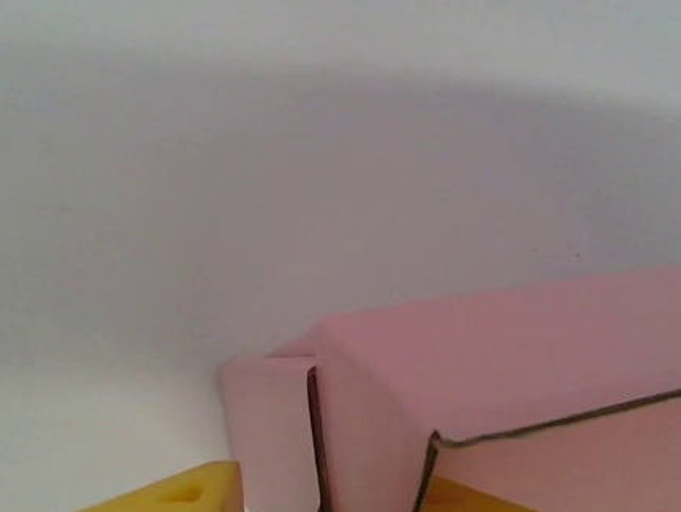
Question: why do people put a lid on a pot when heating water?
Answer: it keeps the heat in so the water boils faster.

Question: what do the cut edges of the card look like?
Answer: they show up as thin, dark brownish lines.

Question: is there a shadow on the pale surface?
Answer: yes, a wide grey shadow falls across it.

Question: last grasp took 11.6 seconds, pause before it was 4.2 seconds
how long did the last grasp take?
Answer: the last grasp took 11.6 seconds.

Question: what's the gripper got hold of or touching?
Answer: the side of a pink box

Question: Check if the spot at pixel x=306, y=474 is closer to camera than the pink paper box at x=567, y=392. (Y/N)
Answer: N

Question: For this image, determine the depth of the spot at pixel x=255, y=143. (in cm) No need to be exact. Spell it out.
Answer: twenty centimetres

